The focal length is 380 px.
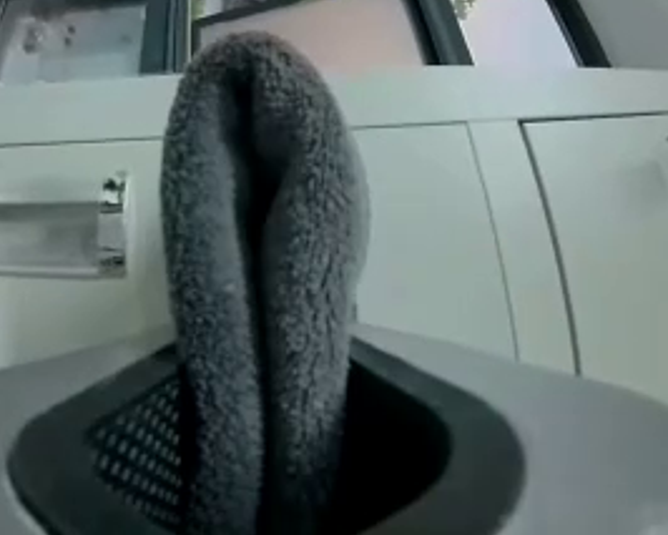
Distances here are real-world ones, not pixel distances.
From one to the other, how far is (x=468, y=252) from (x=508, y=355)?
0.151ft

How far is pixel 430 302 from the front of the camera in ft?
0.511

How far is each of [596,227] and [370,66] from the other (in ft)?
3.491

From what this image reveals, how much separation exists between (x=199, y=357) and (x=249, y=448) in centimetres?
2.1

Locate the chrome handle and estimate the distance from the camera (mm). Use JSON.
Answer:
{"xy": [21, 232], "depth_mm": 123}

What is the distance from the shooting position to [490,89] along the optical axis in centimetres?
17.0

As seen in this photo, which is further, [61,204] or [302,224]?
[61,204]

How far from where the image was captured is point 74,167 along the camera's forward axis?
0.128 metres

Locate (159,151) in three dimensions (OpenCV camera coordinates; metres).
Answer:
(-0.069, -0.043, 0.135)

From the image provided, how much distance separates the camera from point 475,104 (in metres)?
0.168

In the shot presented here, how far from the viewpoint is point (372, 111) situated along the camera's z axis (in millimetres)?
156

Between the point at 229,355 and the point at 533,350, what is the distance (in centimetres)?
13.8

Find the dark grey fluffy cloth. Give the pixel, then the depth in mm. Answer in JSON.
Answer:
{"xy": [262, 214], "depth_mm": 83}

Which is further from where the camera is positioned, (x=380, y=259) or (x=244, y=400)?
(x=380, y=259)

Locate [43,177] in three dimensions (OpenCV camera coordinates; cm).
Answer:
(-11.8, -2.9, 12.5)

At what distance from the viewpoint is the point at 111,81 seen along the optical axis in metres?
0.132

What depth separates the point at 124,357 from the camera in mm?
82

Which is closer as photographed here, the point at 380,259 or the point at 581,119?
the point at 380,259

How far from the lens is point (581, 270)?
0.173 m
